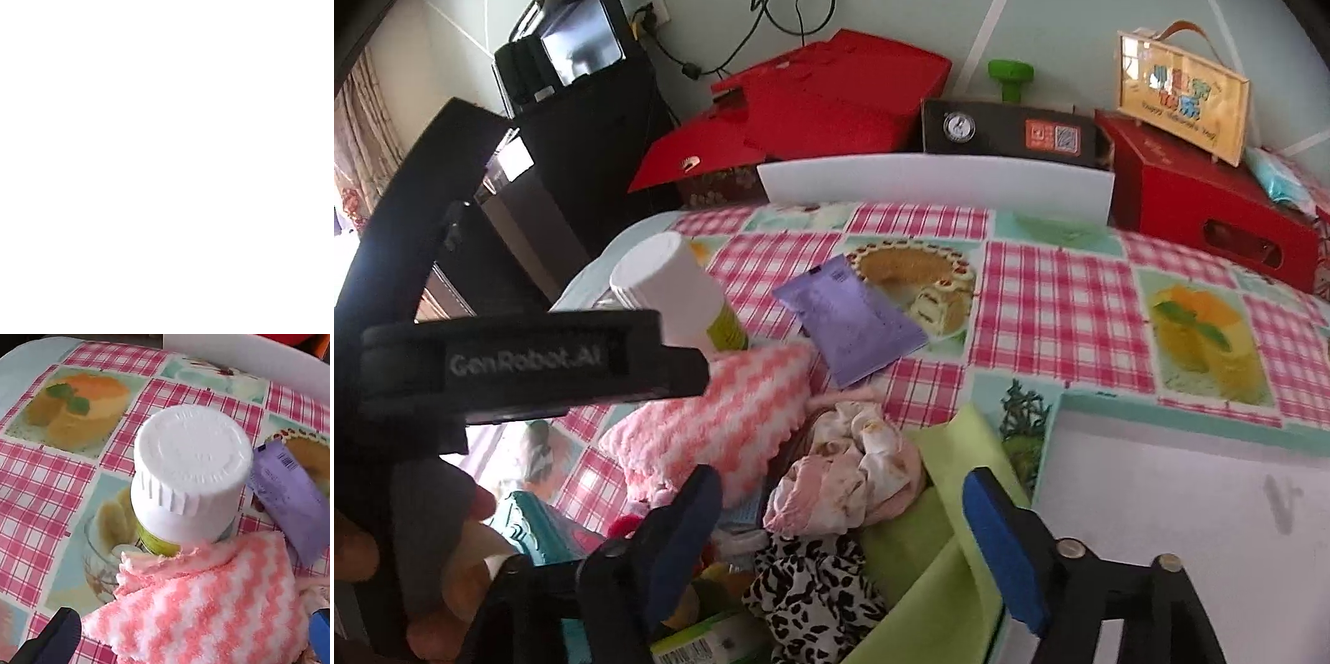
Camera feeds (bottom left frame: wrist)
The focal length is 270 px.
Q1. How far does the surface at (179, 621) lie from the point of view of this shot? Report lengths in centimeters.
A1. 12.8

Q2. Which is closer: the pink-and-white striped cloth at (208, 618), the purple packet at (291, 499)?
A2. pink-and-white striped cloth

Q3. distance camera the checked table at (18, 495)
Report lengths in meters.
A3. 0.210

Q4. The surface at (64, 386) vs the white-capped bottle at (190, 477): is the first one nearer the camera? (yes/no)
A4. No

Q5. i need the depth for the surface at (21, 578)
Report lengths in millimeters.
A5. 178

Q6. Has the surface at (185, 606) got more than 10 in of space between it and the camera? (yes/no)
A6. No

